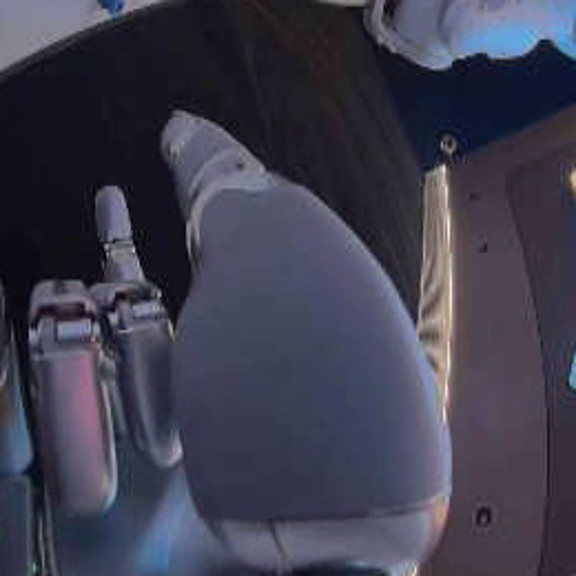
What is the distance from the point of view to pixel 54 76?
178mm

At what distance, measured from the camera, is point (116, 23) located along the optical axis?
22.8 centimetres

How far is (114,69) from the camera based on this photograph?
0.767ft

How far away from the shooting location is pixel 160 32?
285 millimetres

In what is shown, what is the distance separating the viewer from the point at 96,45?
0.212 m

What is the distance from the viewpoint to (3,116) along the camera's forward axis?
145 mm

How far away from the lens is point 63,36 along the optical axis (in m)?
0.174
